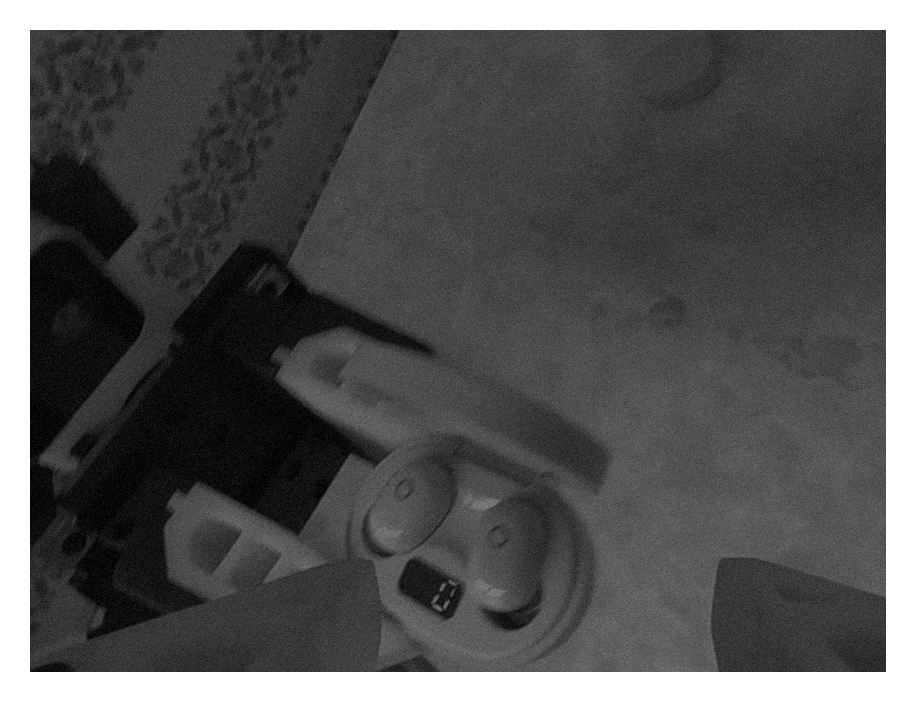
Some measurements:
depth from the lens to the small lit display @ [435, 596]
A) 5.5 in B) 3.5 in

A

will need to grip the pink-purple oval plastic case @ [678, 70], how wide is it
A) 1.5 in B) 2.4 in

B

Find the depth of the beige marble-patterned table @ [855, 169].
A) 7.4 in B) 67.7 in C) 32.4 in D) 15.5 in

D

